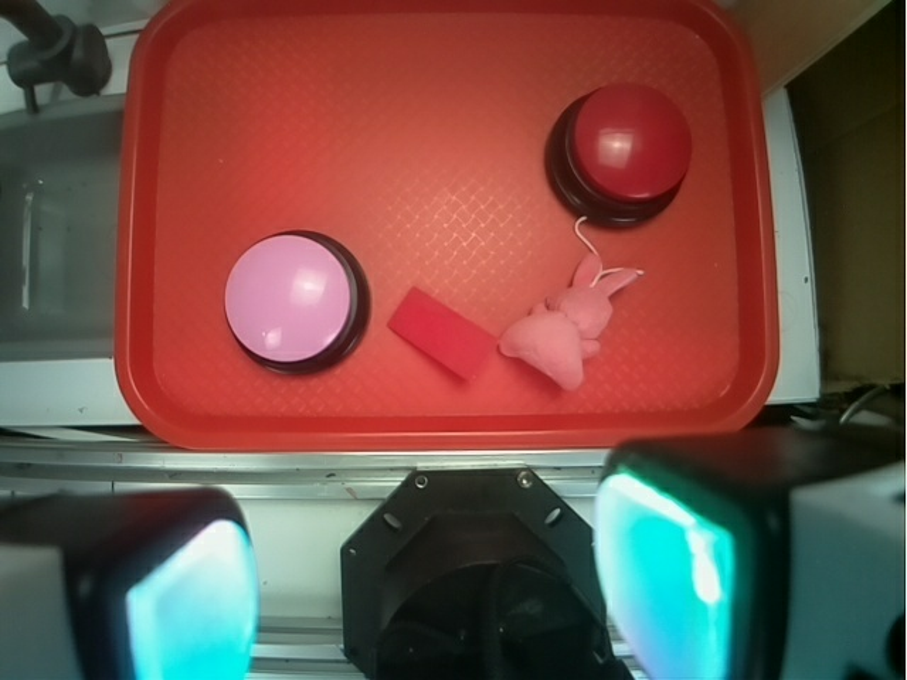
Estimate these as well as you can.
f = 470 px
Question: Can you measure the pink button @ column 288, row 284 to the textured tray @ column 386, row 131?
Answer: 12.2 centimetres

Question: What's the pink button @ column 288, row 284's width?
Answer: 6.9 centimetres

